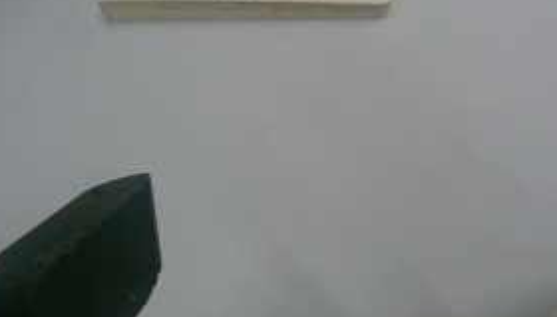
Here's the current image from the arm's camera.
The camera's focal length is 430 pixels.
What's farther from the viewpoint: point [496, 138] or point [510, 270]? Reply in plain English.
=> My answer is point [496, 138].
Between point [496, 138] and point [138, 146], what's the distance? Reply in plain English.
=> Roughly 18.9 centimetres in a straight line.
What's the depth to point [138, 146]? Reply in plain English.
=> About 23.4 centimetres.
quick q: point [500, 198] under 10 centimetres from the cam?
=> No.
Point [500, 198] and point [510, 270]: distance? Reply in plain English.
=> That's roughly 3.6 centimetres.
I'd like the distance from the camera to point [552, 202]. Reply in plain English.
=> It's 19.9 centimetres away.
distance camera point [542, 230]
Reply in plain English.
=> The depth is 19.3 centimetres.
